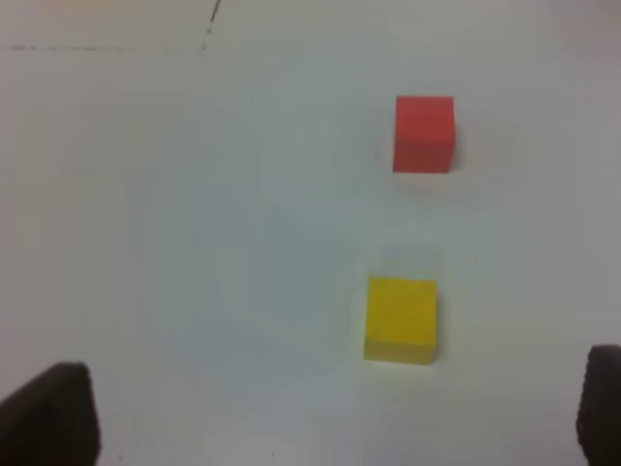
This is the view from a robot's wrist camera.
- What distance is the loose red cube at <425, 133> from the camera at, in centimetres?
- roughly 40.7cm
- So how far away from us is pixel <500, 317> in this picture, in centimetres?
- roughly 36.9cm
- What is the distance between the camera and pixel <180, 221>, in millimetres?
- roughly 422mm
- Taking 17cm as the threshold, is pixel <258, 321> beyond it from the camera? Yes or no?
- yes
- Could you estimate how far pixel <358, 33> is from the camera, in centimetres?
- roughly 51.8cm
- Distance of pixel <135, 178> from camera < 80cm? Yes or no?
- yes
